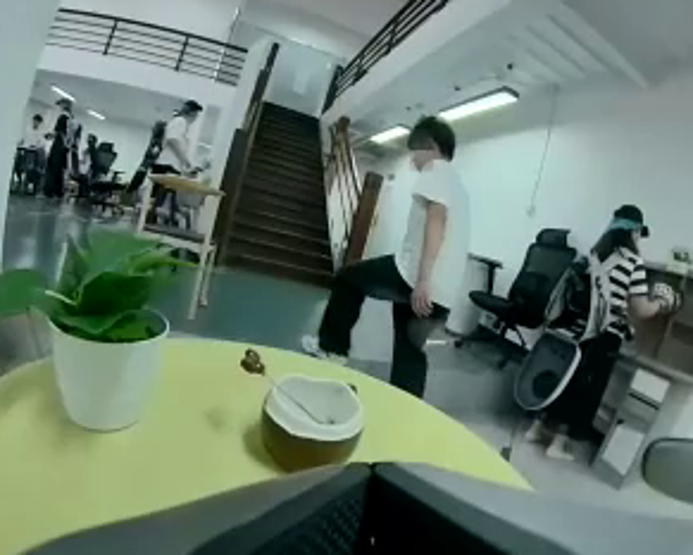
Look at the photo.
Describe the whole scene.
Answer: A yellow round-edged table in the foreground holds a leafy green plant in a white pot and a small brown and white container with a thin utensil in it. Behind it, a person in a white shirt and dark trousers is in mid-step, and another person in a striped top stands near a desk on the right. Farther back there are dark stairs, office chairs and more people in a bright indoor space.
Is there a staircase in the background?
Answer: Yes, there is.
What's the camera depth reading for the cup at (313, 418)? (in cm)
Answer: Approx. 32.8 cm.
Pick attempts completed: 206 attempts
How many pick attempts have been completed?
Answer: 206 attempts have been completed.
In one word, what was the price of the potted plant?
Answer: Unknown
